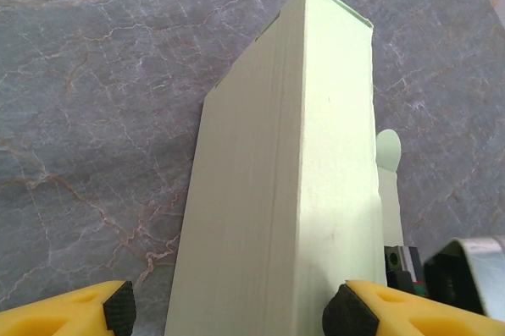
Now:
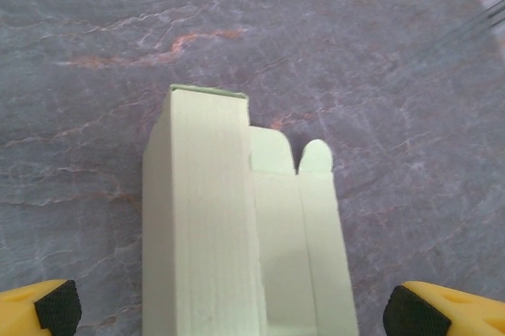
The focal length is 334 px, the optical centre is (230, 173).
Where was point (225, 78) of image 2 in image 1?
[177, 18]
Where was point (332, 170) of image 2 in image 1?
moved
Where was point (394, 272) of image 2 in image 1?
[415, 228]
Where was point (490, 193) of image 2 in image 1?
[497, 127]
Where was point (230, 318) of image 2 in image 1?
moved
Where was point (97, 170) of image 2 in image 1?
[8, 148]
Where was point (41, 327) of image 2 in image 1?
on the gripper
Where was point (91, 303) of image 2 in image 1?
out of view
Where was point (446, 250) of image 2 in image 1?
[465, 196]
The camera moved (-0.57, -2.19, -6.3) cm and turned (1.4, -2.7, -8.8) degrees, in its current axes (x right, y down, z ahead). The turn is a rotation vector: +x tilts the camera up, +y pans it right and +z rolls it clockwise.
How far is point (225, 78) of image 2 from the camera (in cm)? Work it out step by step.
Same point in image 1: (177, 18)
Lens distortion: small
With the camera's turn undone = (177, 18) rotated by (-1.4, 2.7, 8.8) degrees = (217, 24)
Disparity in y = 24 − 78 = -54 px
Pixels from centre = 24 − 173 = -149 px
Depth = (focal length × move down − pixels from centre × move ahead) ÷ disparity = (334 × (-2.19) − (-149) × (-6.3)) ÷ (-54) = (-731.46 − 938.7) ÷ (-54) = -1670.16 ÷ (-54) = 30.9 cm
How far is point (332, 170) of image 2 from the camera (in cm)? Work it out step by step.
Same point in image 1: it moved, so can't triangulate
Depth by eye ≈ 33.0 cm
